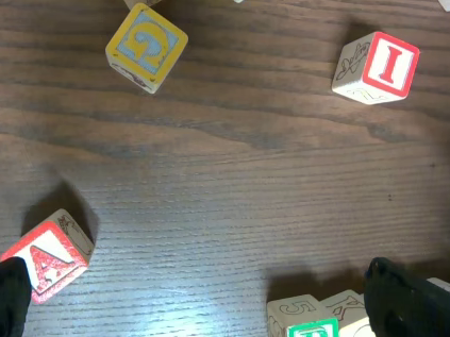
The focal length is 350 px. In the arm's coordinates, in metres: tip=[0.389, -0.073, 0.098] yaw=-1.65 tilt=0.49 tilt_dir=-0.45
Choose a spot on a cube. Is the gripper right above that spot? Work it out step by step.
Cube: pixel (48, 256)
Going straight down, the gripper lands at: (157, 213)
Offset right in the image ~ -0.054 m
Offset up in the image ~ -0.014 m
Image right, in the arm's axes = (cos(yaw), sin(yaw)) = (cos(-1.65), sin(-1.65)) = (-0.079, -0.997)
Image up, in the arm's axes = (-sin(yaw), cos(yaw)) = (0.997, -0.079)
Move = offset right * image right + offset up * image up = -0.054 * (-0.079, -0.997) + (-0.014) * (0.997, -0.079) = (-0.010, 0.055) m
Target = tip + move = (0.389, -0.073) + (-0.010, 0.055) = (0.379, -0.018) m
Length of the move = sqrt((-0.010)**2 + 0.055**2) = 0.056 m
Lined up (within 0.02 m)? 0.056 >= 0.02, so no
